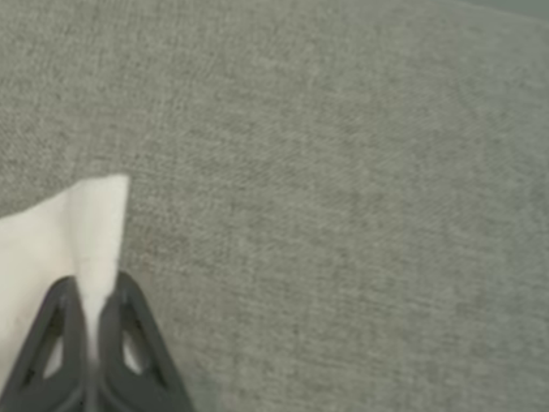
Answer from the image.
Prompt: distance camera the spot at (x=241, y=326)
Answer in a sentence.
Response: From the lens, the spot at (x=241, y=326) is about 5.0 inches away.

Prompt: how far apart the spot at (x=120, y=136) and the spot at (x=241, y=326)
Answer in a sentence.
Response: The spot at (x=241, y=326) lies at a distance from the spot at (x=120, y=136) of about 1.9 inches.

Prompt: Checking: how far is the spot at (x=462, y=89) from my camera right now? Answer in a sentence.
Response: Along the camera's viewing axis, the spot at (x=462, y=89) is 7.2 inches out.

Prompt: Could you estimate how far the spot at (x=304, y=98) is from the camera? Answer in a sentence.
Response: Along the camera's viewing axis, the spot at (x=304, y=98) is 6.4 inches out.

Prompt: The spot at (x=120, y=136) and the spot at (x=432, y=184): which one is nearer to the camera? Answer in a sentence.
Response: Between the spot at (x=120, y=136) and the spot at (x=432, y=184), the lens is nearest to the spot at (x=120, y=136).

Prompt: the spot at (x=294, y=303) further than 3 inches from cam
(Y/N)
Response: Y.

